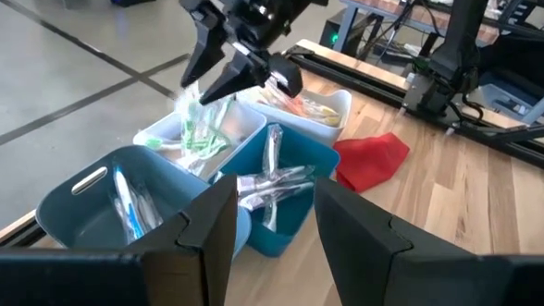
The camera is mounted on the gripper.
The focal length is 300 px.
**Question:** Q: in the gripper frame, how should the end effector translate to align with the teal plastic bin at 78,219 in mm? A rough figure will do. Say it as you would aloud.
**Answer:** Left two hundred sixteen millimetres / down one hundred fifty-two millimetres

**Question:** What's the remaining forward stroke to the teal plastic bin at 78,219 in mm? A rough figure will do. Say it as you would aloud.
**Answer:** Two hundred four millimetres

